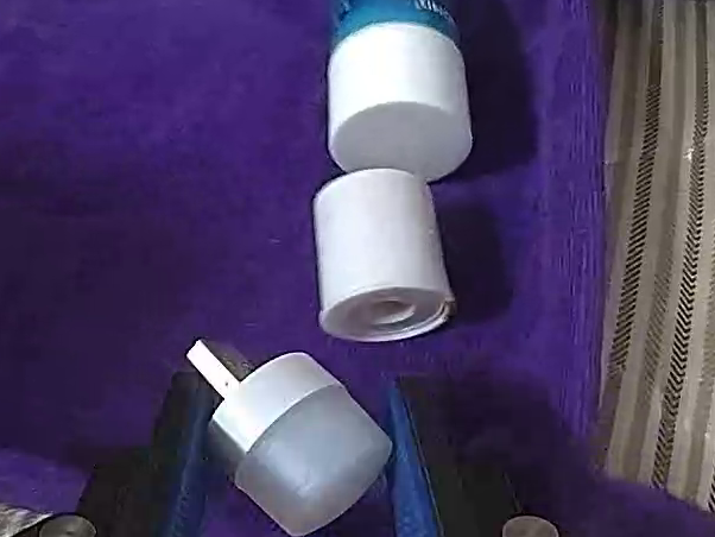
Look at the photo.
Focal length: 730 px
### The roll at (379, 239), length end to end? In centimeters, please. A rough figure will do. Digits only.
4

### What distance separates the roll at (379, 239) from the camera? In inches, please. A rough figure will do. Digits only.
6

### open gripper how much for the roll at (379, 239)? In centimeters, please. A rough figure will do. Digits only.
3

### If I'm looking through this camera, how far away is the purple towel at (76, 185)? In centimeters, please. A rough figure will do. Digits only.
21

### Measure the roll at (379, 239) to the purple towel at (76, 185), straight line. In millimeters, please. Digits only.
102

